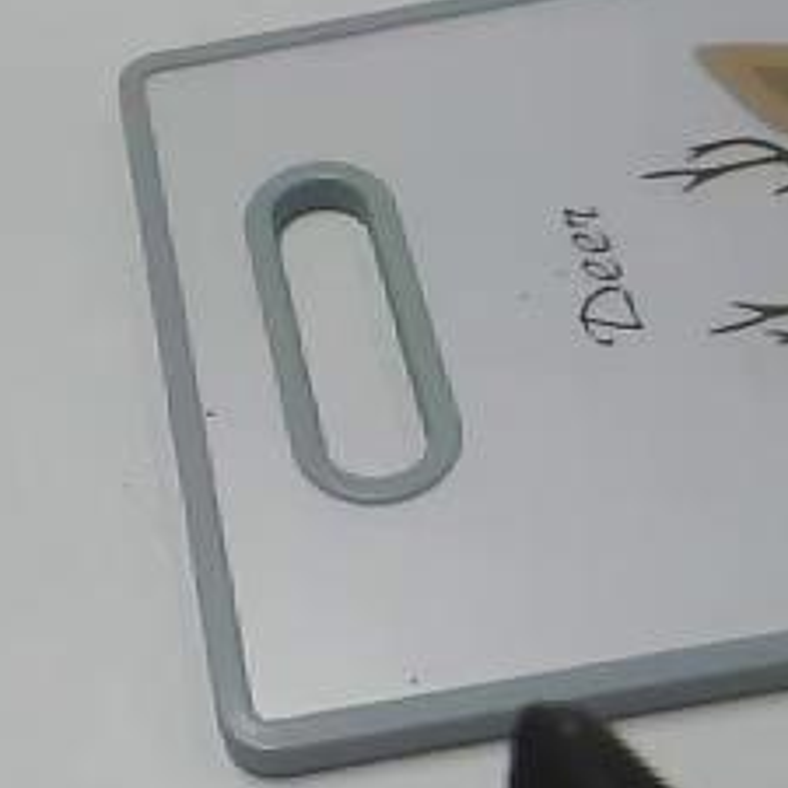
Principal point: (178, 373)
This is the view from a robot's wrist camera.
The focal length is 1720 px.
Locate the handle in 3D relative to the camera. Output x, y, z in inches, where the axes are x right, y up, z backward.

(1.4, 1.9, -18.0)

